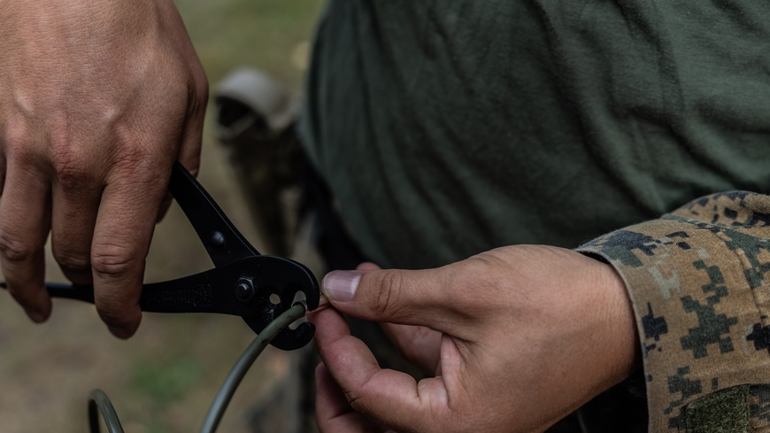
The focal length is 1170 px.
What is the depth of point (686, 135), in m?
0.492
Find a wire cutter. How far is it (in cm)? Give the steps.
Pixel: (228, 274)
Opposite edges: (45, 285), (316, 304)
Span in pixels = √((316 - 45)² + (304 - 285)²) = 272 px
True span ≈ 11.6 cm
Depth = focal length · true span / span in pixels = 1170 · 11.6 / 272 = 49.9 cm
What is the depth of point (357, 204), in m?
0.638
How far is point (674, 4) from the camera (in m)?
0.478
